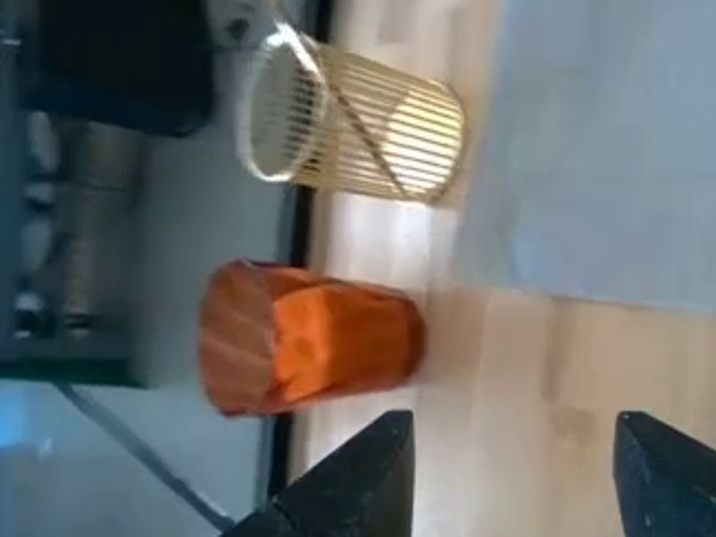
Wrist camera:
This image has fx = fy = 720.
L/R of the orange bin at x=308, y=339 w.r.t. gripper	left
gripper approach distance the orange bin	25.8 centimeters
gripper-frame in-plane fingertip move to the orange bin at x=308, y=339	8.7 centimeters to the left; 8.6 centimeters down
